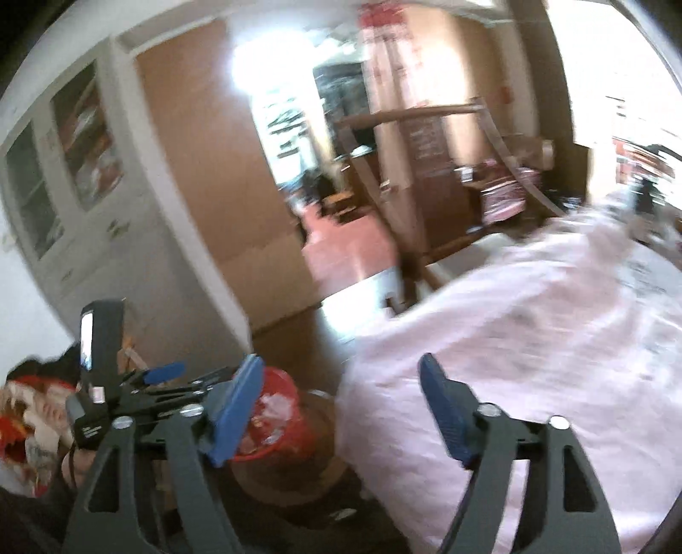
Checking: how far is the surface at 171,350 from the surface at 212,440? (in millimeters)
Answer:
About 1346 mm
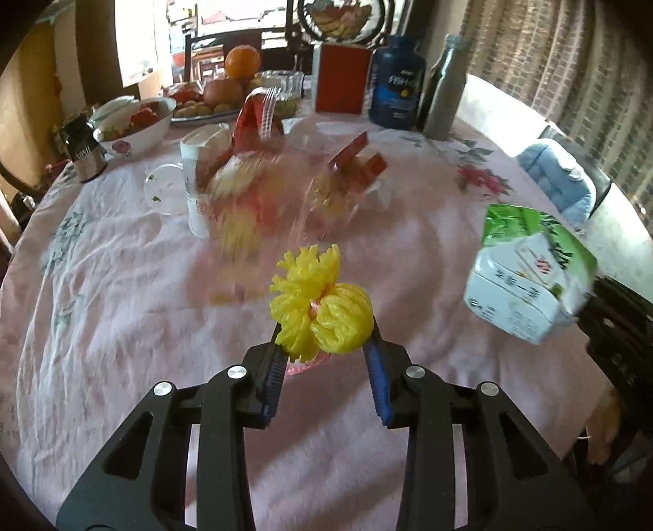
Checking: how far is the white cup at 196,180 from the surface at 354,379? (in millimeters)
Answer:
About 184 mm
